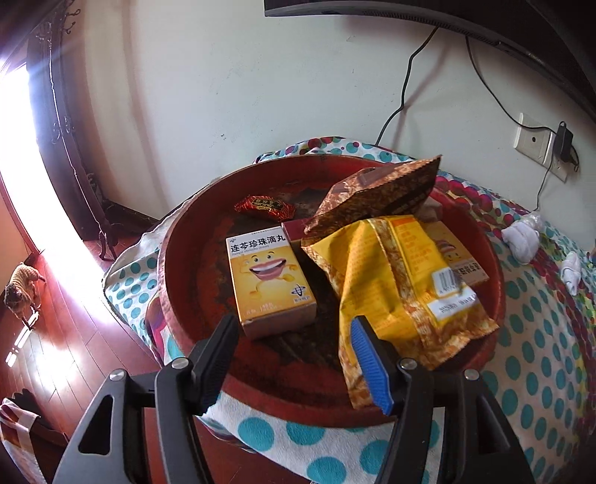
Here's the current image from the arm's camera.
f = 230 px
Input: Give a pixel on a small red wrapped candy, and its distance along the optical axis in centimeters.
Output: <264, 206>, 24.7cm
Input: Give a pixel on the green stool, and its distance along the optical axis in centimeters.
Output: not found
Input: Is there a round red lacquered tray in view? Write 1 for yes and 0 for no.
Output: 1
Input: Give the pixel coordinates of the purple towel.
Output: not in frame
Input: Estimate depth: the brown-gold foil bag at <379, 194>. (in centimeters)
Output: 15.5
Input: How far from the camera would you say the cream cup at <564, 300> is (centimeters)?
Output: no cream cup in this image
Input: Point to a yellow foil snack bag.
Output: <398, 282>
